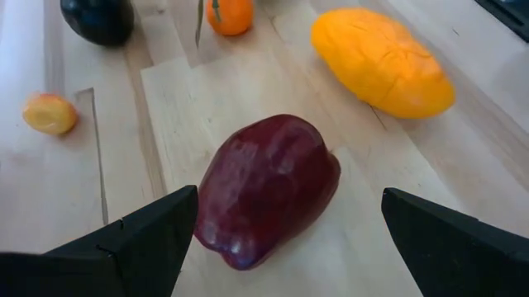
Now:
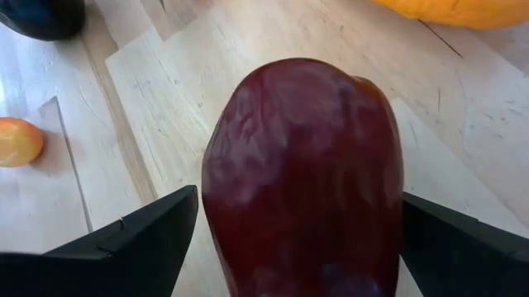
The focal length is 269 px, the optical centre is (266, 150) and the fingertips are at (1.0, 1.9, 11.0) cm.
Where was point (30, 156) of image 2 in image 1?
[63, 129]
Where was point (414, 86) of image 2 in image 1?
[356, 141]
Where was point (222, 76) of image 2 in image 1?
[230, 103]
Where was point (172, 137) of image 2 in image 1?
[184, 138]
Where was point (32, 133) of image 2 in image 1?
[70, 111]
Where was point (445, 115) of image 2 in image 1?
[370, 162]
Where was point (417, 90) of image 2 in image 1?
[357, 144]
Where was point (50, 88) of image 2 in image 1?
[89, 80]
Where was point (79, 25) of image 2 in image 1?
[126, 39]
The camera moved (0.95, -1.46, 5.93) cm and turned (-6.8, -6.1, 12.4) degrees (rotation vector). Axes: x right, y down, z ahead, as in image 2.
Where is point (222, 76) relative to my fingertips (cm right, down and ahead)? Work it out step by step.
Same point in image 1: (230, 103)
Lens distortion: small
Without the rotation = (230, 103) rotated by (6.8, 6.1, -12.4) degrees = (245, 76)
Parallax in x = 245 - 222 = 23 px
Pixels from centre = 245 - 266 = -21 px
Depth = (focal length * move right - pixels from centre * move ahead) / parallax = (269 * 0.95 - (-21) * 5.93) / 23 = (255.55 - (-124.53)) / 23 = 380.08 / 23 = 16.5 cm
Right of the camera = (x - centre x) * depth / focal length = (222 - 266) * 16.5 / 269 = -2.7 cm
Down from the camera = (y - centre y) * depth / focal length = (76 - 150) * 16.5 / 269 = -4.5 cm
Offset = (right, down, depth) - fingertips = (-2.7, -4.5, 16.5) - (1.0, 1.9, 11.0) = (-3.7, -6.4, 5.5) cm
Between the fingers? no
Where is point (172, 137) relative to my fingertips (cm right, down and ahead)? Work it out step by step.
Same point in image 1: (184, 138)
Lens distortion: small
Without the rotation = (184, 138) rotated by (6.8, 6.1, -12.4) degrees = (210, 121)
Parallax in x = 210 - 172 = 38 px
Pixels from centre = 210 - 266 = -56 px
Depth = (focal length * move right - pixels from centre * move ahead) / parallax = (269 * 0.95 - (-56) * 5.93) / 38 = (255.55 - (-332.08)) / 38 = 587.63 / 38 = 15.5 cm
Right of the camera = (x - centre x) * depth / focal length = (172 - 266) * 15.5 / 269 = -5.4 cm
Down from the camera = (y - centre y) * depth / focal length = (137 - 150) * 15.5 / 269 = -0.7 cm
Offset = (right, down, depth) - fingertips = (-5.4, -0.7, 15.5) - (1.0, 1.9, 11.0) = (-6.4, -2.6, 4.5) cm
Between the fingers? no
